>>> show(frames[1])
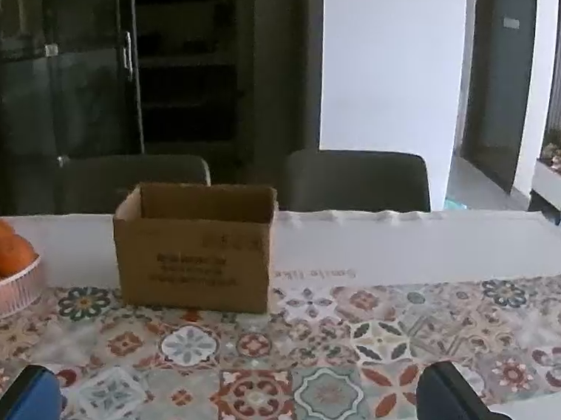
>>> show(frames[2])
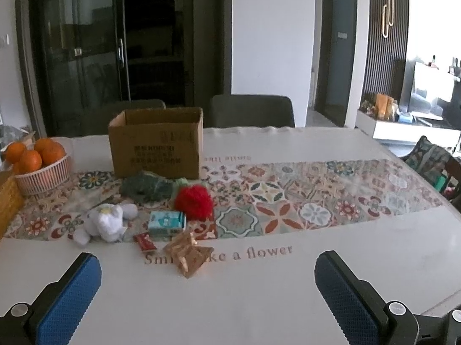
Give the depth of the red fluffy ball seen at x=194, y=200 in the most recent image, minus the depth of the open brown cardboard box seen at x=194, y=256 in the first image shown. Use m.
-0.138 m
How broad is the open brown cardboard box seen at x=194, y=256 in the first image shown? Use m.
0.232 m
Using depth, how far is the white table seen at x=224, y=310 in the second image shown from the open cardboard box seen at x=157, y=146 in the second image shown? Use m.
0.421 m
